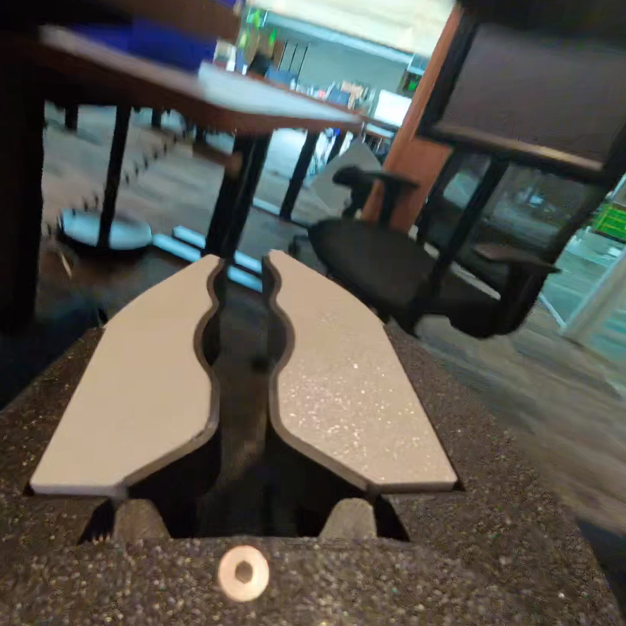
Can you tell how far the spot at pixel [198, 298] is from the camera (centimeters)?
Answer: 10.1 cm
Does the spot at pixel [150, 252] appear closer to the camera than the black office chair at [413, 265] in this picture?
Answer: no
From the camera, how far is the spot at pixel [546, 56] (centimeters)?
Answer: 52.6 cm
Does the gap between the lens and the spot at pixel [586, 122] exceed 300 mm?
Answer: yes
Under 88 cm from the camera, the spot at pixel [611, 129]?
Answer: yes
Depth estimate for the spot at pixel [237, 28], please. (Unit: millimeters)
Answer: 367 mm
